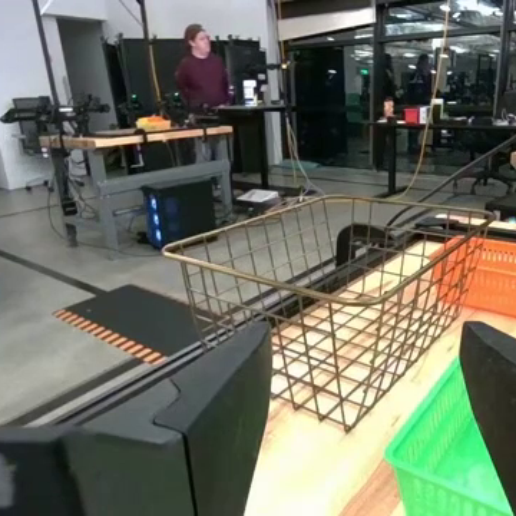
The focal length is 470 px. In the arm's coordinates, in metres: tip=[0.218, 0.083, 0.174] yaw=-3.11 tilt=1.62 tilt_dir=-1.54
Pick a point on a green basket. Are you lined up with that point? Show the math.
Green basket: at (437, 457)
Going straight down, the gripper lands: below the picture
Error right in the picture ≈ 0.063 m
Error up in the picture ≈ 0.160 m
Picture right, in the arm's axes = (cos(yaw), sin(yaw)) = (cos(-3.11), sin(-3.11)) = (-1.000, -0.032)
Picture up, in the arm's axes = (-sin(yaw), cos(yaw)) = (0.032, -1.000)
Move = error right * picture right + error up * picture up = 0.063 * (-1.000, -0.032) + 0.160 * (0.032, -1.000) = (-0.058, -0.162) m
New position = tip + move = (0.218, 0.083) + (-0.058, -0.162) = (0.160, -0.079) m
Distance to move = sqrt((-0.058)^2 + (-0.162)^2) = 0.172 m
Lined up (within 0.02 m)? 0.172 >= 0.02, so no
